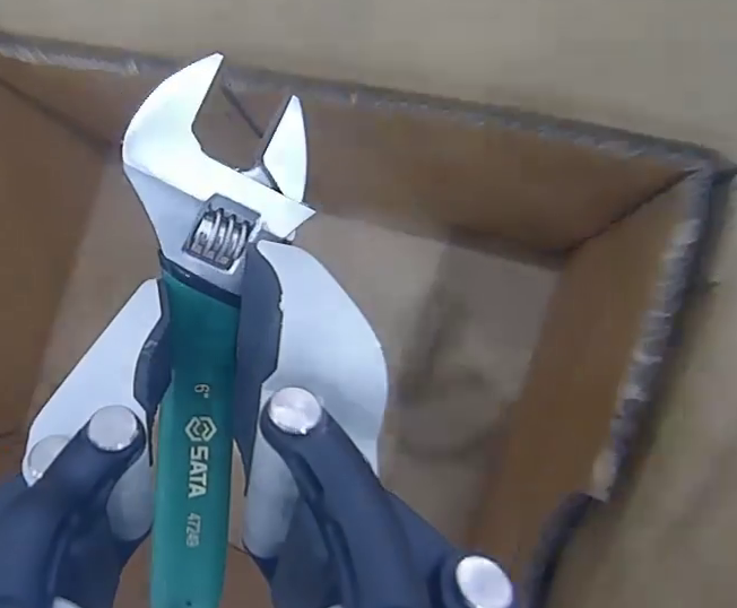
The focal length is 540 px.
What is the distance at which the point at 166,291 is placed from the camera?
0.12m

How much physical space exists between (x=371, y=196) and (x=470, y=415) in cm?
12.8

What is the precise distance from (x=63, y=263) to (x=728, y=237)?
325 mm

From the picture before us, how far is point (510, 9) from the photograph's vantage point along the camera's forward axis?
0.500ft

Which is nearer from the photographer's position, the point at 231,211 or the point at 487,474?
the point at 231,211

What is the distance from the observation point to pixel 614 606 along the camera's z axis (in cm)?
16.5

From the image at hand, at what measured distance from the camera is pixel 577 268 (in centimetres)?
28.2

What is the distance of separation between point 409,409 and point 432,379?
0.02m

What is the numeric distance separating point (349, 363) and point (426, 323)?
8.62 inches

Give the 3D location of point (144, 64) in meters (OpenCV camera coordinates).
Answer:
(-0.082, -0.089, 0.184)

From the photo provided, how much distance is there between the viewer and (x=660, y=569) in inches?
6.21

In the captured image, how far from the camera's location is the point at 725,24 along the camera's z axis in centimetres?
14.7

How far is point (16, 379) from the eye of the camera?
0.998ft

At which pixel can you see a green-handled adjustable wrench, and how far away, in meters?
(199, 415), 0.127 meters

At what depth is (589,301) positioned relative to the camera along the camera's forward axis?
9.73 inches

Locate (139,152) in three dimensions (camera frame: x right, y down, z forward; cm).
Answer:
(-5.3, -3.6, 11.8)

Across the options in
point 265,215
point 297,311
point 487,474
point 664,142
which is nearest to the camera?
point 297,311

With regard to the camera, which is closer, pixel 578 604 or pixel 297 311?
pixel 297 311
